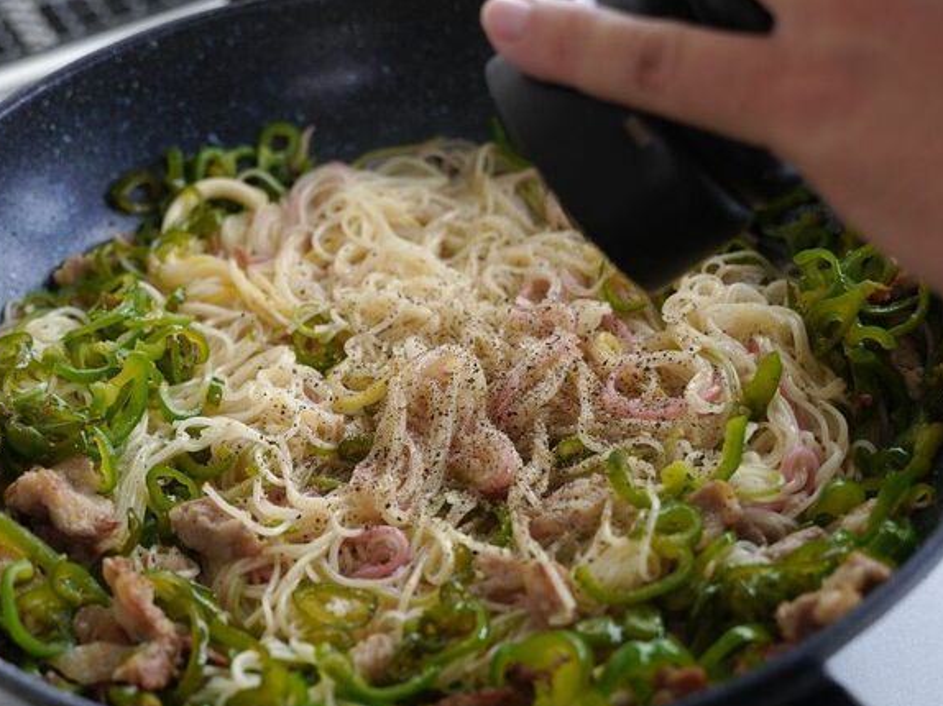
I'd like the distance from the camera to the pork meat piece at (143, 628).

0.530 metres, roughly.

